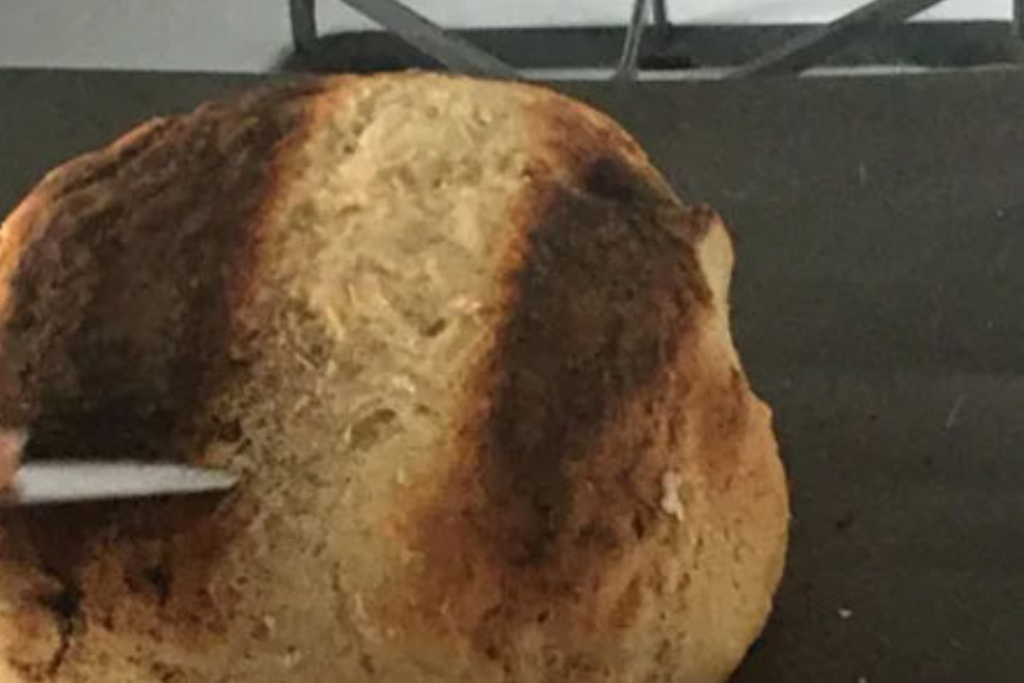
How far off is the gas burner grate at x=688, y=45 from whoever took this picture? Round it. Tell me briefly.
Approximately 45in.
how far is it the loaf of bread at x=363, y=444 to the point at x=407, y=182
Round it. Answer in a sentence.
I'd say 3in.
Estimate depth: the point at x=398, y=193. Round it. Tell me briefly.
Roughly 36in from the viewpoint.
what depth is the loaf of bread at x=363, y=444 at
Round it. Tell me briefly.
Maybe 34in.
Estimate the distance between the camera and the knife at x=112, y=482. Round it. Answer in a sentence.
I'd estimate 34in.
